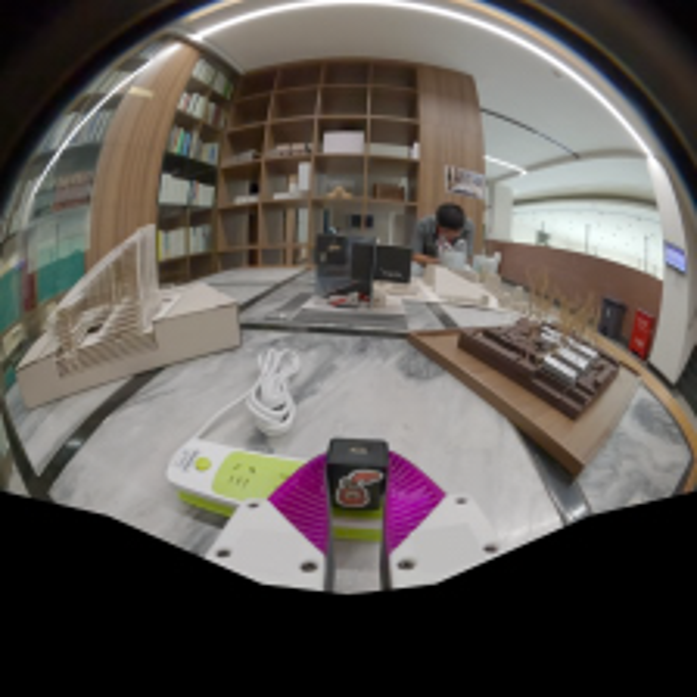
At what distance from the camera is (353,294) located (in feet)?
2.719

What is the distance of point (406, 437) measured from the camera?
11.44 inches

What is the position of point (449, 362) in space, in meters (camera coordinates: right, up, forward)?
(0.169, -0.025, 0.437)

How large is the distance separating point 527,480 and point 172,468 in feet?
1.127

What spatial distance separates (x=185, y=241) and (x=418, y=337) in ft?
8.008

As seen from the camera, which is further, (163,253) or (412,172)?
(412,172)

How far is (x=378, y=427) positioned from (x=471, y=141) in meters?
3.205

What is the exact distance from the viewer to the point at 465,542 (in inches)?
2.58

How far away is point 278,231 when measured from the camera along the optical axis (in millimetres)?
3119

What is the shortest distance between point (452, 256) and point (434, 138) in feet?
5.758

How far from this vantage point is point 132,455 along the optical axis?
0.683 feet

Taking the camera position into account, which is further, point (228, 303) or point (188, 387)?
point (228, 303)

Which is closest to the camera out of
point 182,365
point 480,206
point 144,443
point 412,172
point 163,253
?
point 144,443

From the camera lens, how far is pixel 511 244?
216.82 inches

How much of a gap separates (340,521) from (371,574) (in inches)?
1.96

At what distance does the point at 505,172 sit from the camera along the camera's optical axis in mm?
5009

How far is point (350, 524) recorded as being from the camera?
0.163 metres

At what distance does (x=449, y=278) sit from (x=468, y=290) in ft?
0.373

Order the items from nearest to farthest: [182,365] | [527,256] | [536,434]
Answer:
[536,434] → [182,365] → [527,256]

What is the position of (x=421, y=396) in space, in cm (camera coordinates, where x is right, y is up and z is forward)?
(10.2, -6.9, 37.1)

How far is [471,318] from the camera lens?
2.492ft

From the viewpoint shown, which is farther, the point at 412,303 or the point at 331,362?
the point at 412,303

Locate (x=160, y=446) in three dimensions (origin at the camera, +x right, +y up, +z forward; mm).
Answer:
(-212, -111, 235)
